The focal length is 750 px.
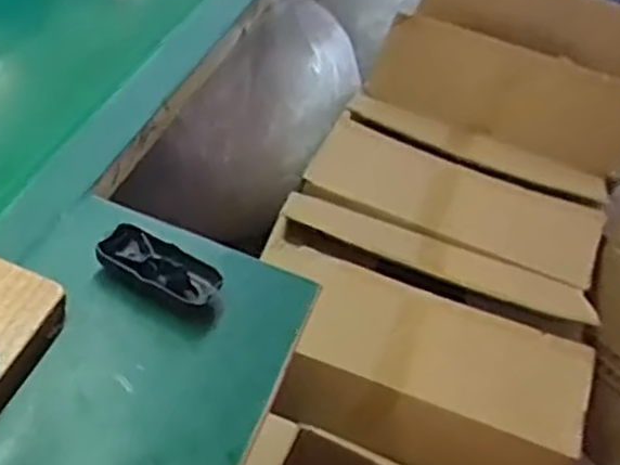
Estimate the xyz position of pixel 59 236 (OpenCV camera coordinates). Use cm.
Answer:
(-22.7, 0.2, 65.9)

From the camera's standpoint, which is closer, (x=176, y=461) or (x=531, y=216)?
(x=176, y=461)

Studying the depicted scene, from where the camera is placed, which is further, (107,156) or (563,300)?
(563,300)

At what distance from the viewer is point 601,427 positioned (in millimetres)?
1734

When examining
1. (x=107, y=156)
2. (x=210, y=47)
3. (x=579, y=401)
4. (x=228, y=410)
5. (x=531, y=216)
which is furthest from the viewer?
(x=531, y=216)

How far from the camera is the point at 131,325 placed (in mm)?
617

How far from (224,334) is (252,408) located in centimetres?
7.4

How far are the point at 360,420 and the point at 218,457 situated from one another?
653 millimetres

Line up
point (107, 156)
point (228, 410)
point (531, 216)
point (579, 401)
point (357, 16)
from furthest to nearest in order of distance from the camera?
point (357, 16), point (531, 216), point (579, 401), point (107, 156), point (228, 410)

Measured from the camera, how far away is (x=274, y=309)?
0.660 m

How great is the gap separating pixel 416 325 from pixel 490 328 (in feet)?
0.357

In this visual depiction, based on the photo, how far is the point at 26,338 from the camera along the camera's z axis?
0.540 metres

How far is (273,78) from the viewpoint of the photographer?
148.9cm

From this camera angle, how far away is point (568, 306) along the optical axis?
4.715 ft

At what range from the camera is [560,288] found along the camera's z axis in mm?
1451

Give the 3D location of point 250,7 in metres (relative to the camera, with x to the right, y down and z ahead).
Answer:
(-0.090, -0.309, 1.092)

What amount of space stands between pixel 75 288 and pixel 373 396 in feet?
2.113

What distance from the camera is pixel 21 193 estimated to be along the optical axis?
2.278 ft

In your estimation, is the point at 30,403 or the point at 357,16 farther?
the point at 357,16

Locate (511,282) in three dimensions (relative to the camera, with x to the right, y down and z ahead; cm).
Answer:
(33.4, 9.5, 145.4)

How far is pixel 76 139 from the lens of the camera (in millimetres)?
794

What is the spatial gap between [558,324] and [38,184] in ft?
2.907

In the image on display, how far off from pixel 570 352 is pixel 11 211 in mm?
882
